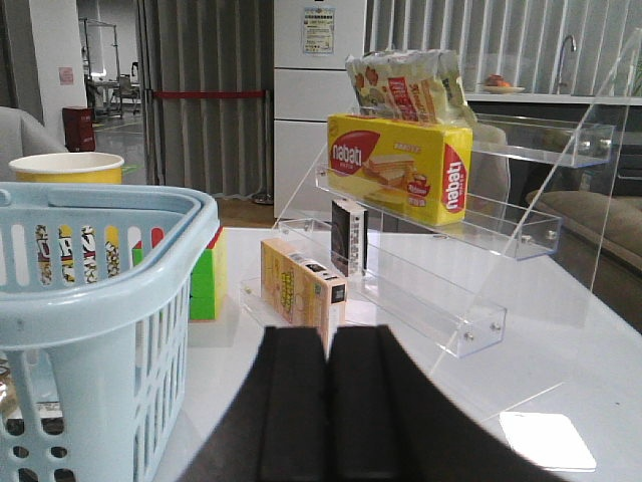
<question>camera to the yellow nabati box @ (401, 166) distance pls
[inches] No need to be exact. Reply in plain English.</question>
<answer>The distance between the lens and the yellow nabati box @ (401, 166) is 19 inches.</answer>
<question>which is deeper point (116, 386) or the small pale carton @ (302, 286)
Reply in plain English.</question>
<answer>Given point (116, 386) and the small pale carton @ (302, 286), the farther one from the lens is the small pale carton @ (302, 286).</answer>
<question>Tell me: point (445, 378) or point (27, 160), which is nearer the camera? Reply in plain English.</question>
<answer>Weighing point (445, 378) against point (27, 160) for camera distance, the nearer is point (445, 378).</answer>
